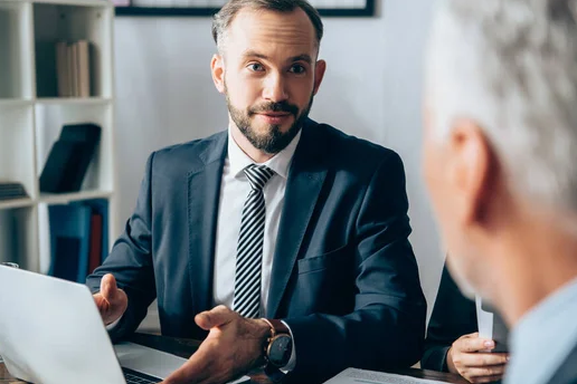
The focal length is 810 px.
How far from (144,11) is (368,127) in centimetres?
110

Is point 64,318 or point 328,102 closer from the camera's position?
point 64,318

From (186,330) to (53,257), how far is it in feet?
5.46

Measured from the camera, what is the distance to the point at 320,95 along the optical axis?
11.4 feet

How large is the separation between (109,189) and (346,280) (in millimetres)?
1771

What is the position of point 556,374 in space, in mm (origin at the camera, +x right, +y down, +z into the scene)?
(190, 130, 570)

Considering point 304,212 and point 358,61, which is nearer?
point 304,212

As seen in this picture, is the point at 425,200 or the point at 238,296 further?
the point at 425,200

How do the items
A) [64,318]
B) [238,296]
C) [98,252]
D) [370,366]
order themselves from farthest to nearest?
1. [98,252]
2. [238,296]
3. [370,366]
4. [64,318]

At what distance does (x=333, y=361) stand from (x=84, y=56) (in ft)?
7.09

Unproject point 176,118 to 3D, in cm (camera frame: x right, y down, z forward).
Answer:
(-50, -33, 362)

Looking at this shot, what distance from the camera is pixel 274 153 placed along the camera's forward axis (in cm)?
185

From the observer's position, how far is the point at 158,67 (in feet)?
11.8

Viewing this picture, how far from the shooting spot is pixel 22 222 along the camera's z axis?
124 inches

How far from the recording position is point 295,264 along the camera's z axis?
1746mm

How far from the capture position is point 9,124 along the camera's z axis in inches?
123

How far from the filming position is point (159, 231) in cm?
190

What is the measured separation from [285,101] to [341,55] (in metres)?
1.66

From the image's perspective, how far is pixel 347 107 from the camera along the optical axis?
3.45m

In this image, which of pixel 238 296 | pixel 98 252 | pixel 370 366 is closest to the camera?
pixel 370 366

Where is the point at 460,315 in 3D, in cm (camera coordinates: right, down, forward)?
(36, 26, 169)

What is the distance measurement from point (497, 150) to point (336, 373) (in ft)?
2.91

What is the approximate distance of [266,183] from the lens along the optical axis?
1840mm
